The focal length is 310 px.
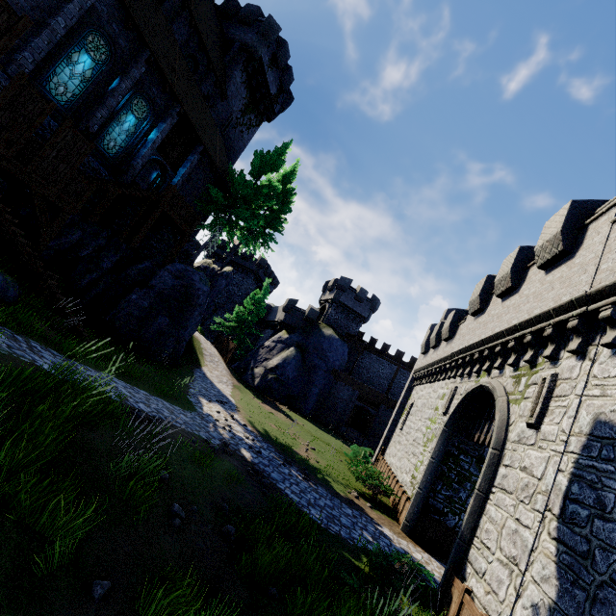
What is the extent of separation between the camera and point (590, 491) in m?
5.47

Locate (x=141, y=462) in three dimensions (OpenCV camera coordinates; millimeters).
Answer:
(-2916, 2698, 5379)

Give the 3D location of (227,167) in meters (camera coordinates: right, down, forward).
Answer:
(-6.71, -11.69, 25.70)

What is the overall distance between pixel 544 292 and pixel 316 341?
2821 cm

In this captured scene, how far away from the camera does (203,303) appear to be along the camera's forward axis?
2053cm

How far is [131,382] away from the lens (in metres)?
11.4

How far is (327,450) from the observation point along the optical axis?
822 inches

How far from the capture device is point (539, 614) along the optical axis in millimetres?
5309

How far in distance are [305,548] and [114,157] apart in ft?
64.0

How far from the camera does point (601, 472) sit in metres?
5.45

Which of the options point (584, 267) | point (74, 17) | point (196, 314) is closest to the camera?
point (584, 267)

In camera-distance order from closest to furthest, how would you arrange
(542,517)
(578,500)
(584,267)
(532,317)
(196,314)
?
1. (578,500)
2. (542,517)
3. (584,267)
4. (532,317)
5. (196,314)

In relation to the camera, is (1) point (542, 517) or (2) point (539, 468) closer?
(1) point (542, 517)

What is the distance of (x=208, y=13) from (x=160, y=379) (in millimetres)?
26204

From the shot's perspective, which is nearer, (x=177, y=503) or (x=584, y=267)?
(x=177, y=503)

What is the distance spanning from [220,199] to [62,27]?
1117 cm

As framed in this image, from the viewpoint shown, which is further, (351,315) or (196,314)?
(351,315)

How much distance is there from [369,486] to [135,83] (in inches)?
934

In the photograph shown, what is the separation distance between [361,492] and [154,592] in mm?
13413

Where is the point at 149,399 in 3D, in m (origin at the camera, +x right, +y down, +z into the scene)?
(-5.29, 3.07, 10.29)

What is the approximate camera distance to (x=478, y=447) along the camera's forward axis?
13.2 metres

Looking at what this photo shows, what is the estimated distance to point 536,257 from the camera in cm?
1034

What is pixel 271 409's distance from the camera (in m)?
25.2
